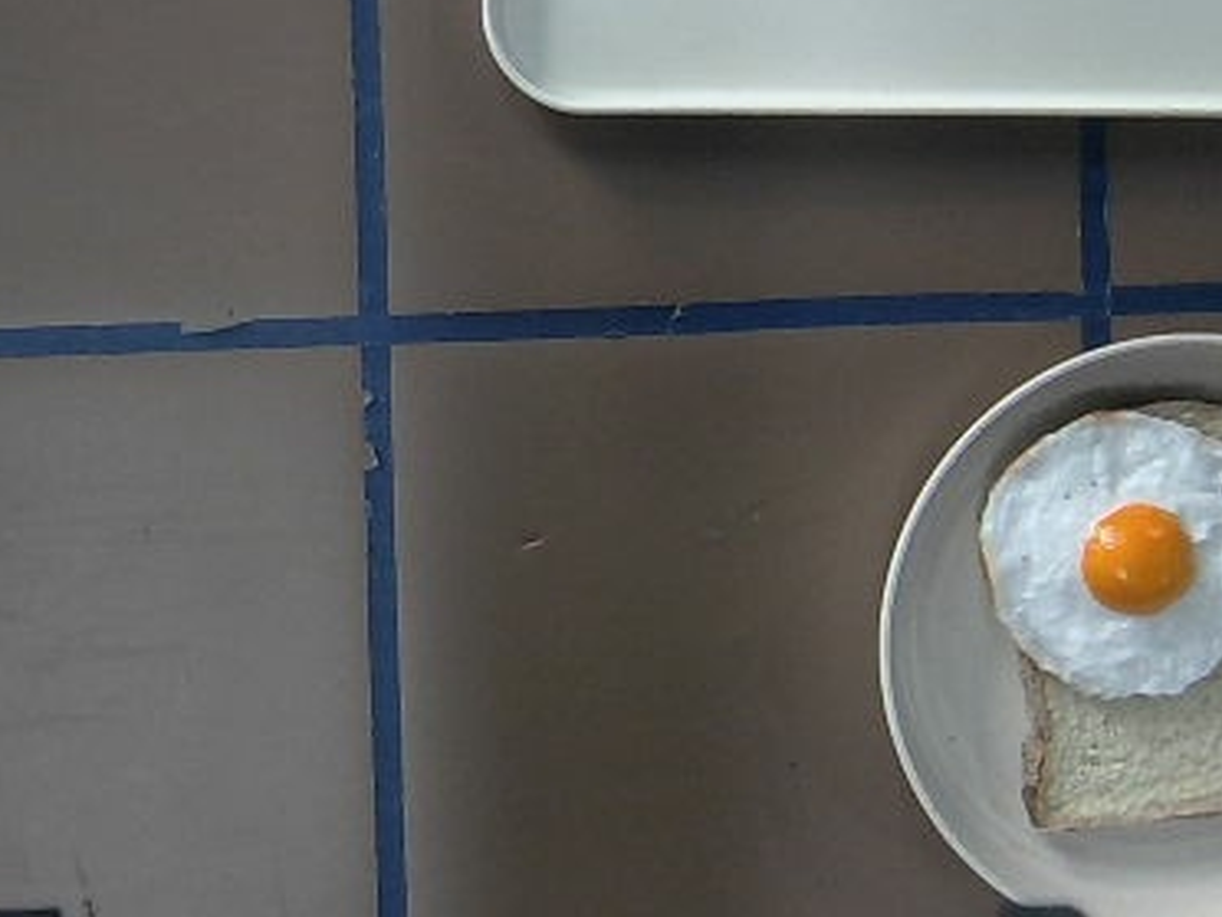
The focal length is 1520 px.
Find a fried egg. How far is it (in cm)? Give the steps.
Position in the image: (1125, 527)
Edges: (1065, 678), (1180, 424)
Span in the image = √((1180 − 1065)² + (678 − 424)²) = 279 px
True span ≈ 8.9 cm
Distance from the camera = focal length × true span ÷ span in the image = 1520 × 8.9 ÷ 279 = 48.5 cm
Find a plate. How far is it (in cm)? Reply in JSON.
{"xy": [1190, 885], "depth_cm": 50.4}
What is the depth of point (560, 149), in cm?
50.5
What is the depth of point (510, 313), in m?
0.508
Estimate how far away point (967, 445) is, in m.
0.490
